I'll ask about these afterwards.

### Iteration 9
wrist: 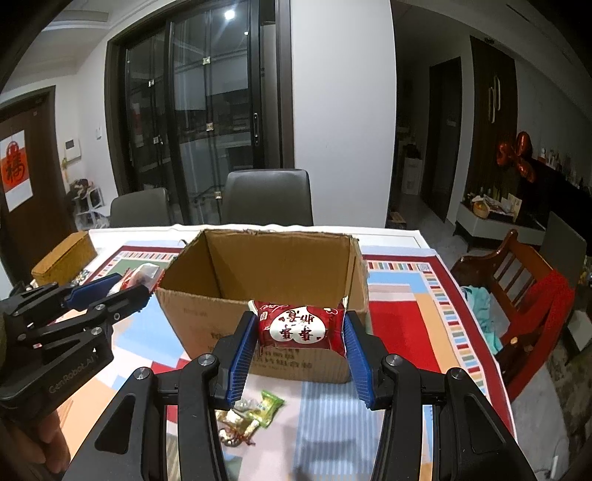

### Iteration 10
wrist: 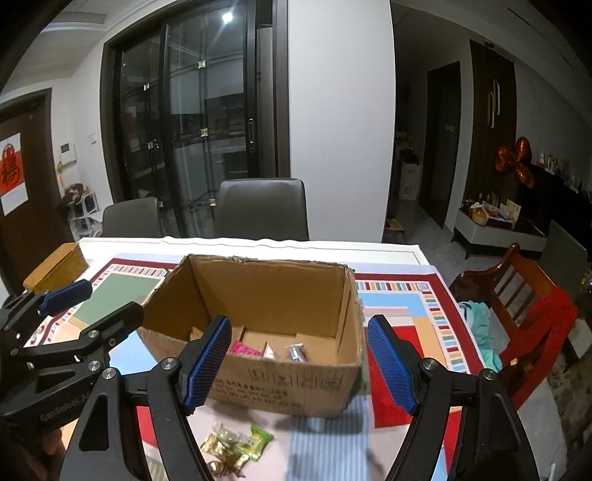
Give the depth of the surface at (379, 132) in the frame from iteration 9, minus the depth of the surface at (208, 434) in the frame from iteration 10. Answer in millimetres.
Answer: 894 mm
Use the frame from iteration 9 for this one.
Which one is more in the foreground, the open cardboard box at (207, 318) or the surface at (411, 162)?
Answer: the open cardboard box at (207, 318)
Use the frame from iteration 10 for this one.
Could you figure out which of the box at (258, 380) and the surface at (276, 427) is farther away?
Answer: the surface at (276, 427)
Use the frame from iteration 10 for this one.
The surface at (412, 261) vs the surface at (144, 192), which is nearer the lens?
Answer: the surface at (412, 261)
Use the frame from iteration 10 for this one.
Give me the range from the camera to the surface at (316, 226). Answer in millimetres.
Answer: 1418 mm
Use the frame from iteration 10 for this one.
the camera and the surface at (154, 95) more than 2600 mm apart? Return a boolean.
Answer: false
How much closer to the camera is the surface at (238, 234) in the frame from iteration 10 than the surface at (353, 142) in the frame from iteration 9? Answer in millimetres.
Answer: 258 mm
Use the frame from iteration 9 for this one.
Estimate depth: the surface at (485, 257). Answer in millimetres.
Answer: 560 mm
